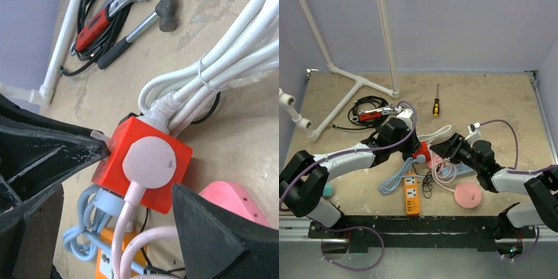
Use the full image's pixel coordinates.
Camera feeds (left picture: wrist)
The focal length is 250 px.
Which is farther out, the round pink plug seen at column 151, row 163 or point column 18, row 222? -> The round pink plug seen at column 151, row 163 is farther.
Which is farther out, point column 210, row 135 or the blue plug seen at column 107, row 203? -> Point column 210, row 135 is farther.
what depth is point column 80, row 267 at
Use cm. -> The depth is 37.3 centimetres.
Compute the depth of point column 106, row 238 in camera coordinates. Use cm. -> Approximately 27.0 centimetres.
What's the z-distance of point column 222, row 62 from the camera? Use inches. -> Estimated at 6.5 inches.
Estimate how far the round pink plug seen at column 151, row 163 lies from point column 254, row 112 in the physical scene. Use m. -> Approximately 0.089 metres.
